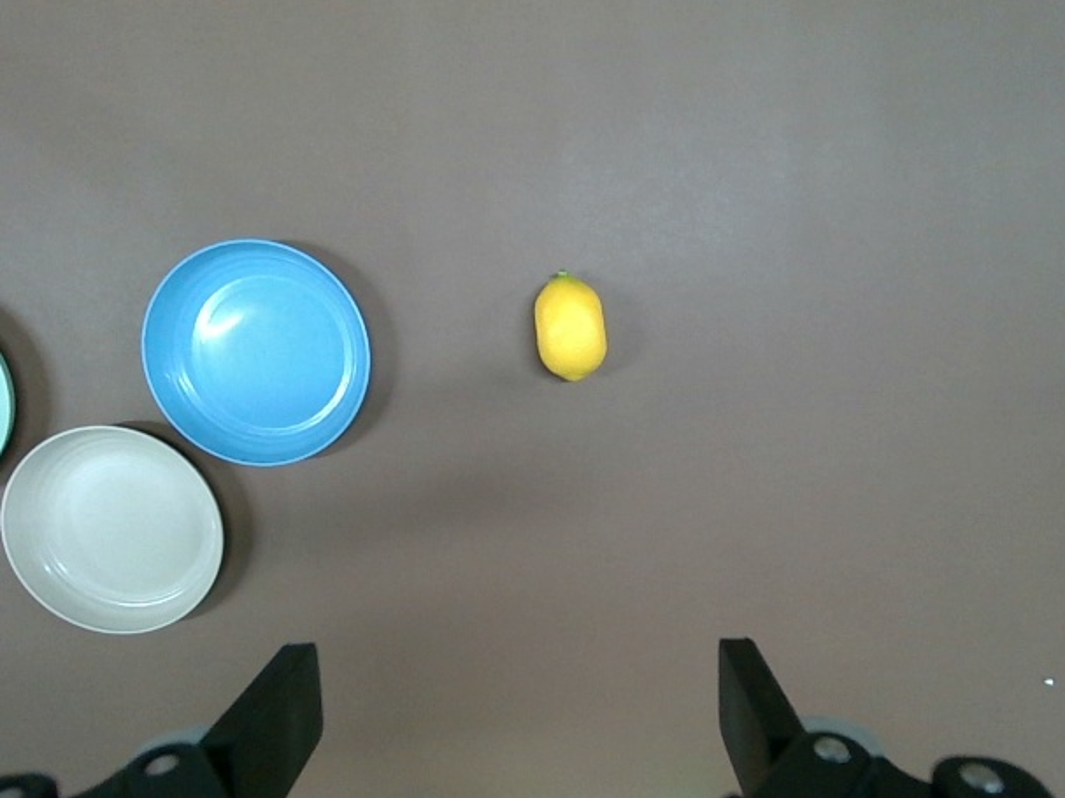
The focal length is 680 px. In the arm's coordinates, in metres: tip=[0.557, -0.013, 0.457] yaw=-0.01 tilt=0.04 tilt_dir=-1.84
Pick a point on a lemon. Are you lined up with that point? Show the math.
Lemon: at (567, 304)
Spot straight below the gripper: (554, 387)
Gap right in the image ≈ 0.012 m
Gap up in the image ≈ 0.076 m
Image right, in the arm's axes = (cos(yaw), sin(yaw)) = (cos(-0.01), sin(-0.01)) = (1.000, -0.010)
Image up, in the arm's axes = (-sin(yaw), cos(yaw)) = (0.010, 1.000)
Move = gap right × image right + gap up × image up = 0.012 × (1.000, -0.010) + 0.076 × (0.010, 1.000) = (0.013, 0.076) m
Target = tip + move = (0.557, -0.013) + (0.013, 0.076) = (0.570, 0.063) m
Length of the move = √(0.013² + 0.076²) = 0.077 m
Lined up (within 0.02 m)? 0.077 ≥ 0.02, so no
